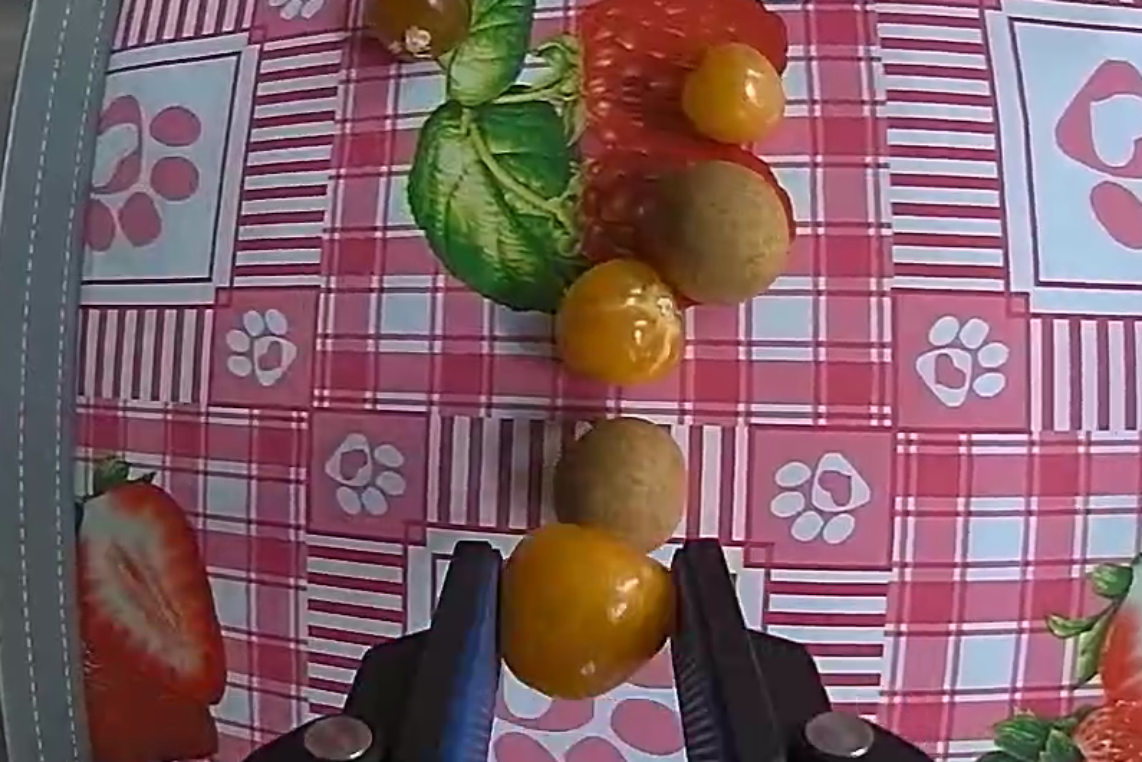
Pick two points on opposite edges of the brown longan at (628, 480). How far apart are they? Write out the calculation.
True size ≈ 2.4 cm
Edge pixels: (562, 457), (685, 500)
Apparent size = √((685 − 562)² + (500 − 457)²) = 130 px
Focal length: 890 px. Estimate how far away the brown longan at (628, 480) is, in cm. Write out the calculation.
Depth = focal length × true size ÷ apparent size = 890 × 2.4 ÷ 130 = 16.4 cm
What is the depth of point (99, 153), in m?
0.219
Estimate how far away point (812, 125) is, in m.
0.182
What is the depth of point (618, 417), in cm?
18.4
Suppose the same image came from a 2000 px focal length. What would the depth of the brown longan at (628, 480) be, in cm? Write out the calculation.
Depth = focal length × true size ÷ apparent size = 2000 × 2.4 ÷ 130 = 36.9 cm
